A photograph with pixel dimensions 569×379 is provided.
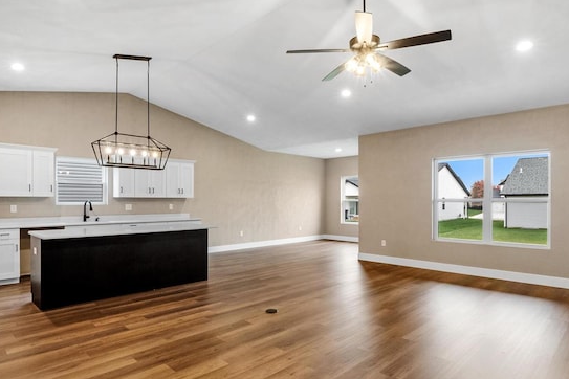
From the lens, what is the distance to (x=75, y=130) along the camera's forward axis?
635 cm

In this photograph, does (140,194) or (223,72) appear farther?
(140,194)

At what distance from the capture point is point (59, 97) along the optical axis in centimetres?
618

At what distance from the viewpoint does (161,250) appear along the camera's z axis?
514 centimetres

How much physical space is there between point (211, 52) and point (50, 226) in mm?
3942

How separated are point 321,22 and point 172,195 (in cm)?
491

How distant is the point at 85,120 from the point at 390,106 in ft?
18.4

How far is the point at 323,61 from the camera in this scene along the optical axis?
483cm

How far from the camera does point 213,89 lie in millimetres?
6219

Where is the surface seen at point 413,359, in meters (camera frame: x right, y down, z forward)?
(1.07, 1.42, 2.80)

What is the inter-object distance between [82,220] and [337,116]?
5189 millimetres

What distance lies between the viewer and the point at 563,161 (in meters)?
5.22

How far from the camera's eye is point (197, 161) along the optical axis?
8190 mm

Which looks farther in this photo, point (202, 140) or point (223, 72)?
point (202, 140)

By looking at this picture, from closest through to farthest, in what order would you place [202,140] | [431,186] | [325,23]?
[325,23] → [431,186] → [202,140]

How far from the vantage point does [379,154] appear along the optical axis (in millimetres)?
7363

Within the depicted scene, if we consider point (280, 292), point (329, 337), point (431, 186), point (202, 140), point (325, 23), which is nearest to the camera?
point (329, 337)

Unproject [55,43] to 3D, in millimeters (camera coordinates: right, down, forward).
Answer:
(-2708, -1719, 4040)

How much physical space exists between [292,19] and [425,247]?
15.8ft

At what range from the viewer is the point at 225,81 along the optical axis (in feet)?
19.1

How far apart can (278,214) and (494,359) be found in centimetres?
762

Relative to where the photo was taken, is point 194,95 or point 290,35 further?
point 194,95

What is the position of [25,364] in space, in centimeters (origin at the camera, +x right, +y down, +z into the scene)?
(-206, 140, 262)
